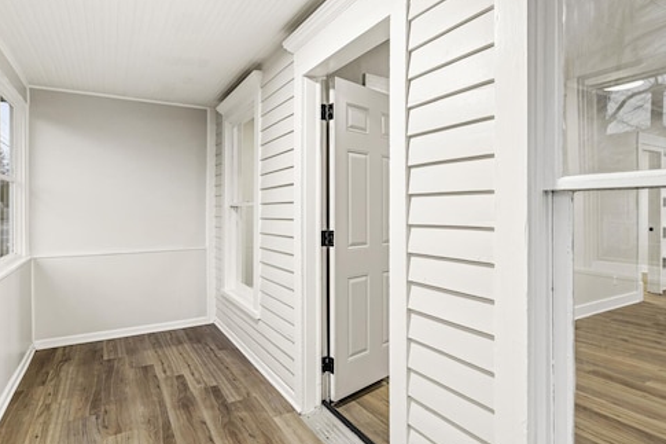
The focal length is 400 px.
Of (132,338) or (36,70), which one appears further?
(132,338)

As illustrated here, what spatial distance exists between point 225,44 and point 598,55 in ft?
7.68

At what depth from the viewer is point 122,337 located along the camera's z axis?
396cm

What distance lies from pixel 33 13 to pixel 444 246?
8.56ft

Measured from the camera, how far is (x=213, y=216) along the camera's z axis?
4.42 meters

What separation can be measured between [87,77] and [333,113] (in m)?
2.37

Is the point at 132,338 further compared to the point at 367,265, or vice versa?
the point at 132,338

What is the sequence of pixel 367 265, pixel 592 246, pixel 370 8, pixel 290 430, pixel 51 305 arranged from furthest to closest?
pixel 51 305
pixel 367 265
pixel 290 430
pixel 370 8
pixel 592 246

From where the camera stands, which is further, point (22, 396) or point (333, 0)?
point (22, 396)

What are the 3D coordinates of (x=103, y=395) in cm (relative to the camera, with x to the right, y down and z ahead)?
(-160, 120, 274)

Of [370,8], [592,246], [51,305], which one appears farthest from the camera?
[51,305]

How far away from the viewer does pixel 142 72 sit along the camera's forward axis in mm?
3249

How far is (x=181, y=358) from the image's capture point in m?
3.43

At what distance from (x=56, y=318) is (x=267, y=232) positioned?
2.37 metres

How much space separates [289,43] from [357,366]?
214 cm

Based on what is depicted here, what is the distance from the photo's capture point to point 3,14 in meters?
2.23

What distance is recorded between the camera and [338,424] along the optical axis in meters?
2.40

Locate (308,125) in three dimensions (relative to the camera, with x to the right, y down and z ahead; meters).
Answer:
(-0.16, -0.59, 2.45)

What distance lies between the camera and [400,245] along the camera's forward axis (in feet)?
5.37

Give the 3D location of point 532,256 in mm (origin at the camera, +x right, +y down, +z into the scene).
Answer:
(550, 94, 1145)

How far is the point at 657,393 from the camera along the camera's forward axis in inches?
40.1

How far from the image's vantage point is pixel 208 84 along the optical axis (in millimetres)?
3607

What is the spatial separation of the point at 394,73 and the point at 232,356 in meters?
2.78
